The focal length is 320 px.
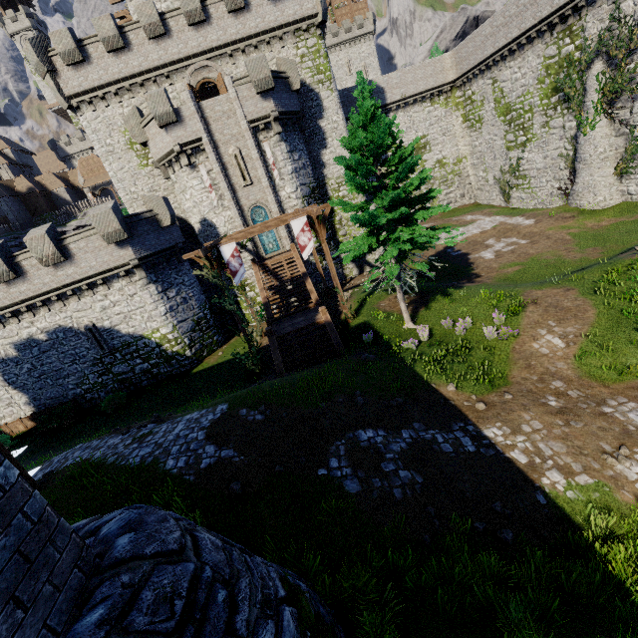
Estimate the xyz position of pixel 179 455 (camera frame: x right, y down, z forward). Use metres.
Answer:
(-3.99, 3.90, 9.15)

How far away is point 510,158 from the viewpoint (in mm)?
31219

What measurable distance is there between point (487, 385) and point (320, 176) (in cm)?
2292

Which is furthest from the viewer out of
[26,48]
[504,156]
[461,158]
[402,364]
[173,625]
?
[461,158]

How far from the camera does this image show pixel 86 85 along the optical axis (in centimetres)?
2306

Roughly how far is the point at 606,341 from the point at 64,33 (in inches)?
1400

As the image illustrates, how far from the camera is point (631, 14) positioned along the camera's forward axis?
62.3ft

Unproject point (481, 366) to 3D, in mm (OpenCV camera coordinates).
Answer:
(6167, 1792, 12070)

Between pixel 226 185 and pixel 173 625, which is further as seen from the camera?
pixel 226 185

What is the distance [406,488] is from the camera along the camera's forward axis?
7801mm

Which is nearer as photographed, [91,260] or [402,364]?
[402,364]

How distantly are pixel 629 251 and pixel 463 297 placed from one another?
340 inches

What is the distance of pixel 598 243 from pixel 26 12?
10674cm

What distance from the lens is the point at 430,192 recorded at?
48.7ft

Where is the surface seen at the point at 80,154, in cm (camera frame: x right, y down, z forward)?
(-5127, -3543, 6850)

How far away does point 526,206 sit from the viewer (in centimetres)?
3170

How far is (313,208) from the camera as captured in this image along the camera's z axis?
15.4 m

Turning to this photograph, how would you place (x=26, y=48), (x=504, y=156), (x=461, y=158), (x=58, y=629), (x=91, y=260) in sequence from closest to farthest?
(x=58, y=629), (x=91, y=260), (x=26, y=48), (x=504, y=156), (x=461, y=158)

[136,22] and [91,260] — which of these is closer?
[91,260]

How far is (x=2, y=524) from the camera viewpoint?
7.95 feet

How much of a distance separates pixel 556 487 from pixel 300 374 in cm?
878

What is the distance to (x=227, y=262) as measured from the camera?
1594 centimetres

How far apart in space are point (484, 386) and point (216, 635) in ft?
35.4
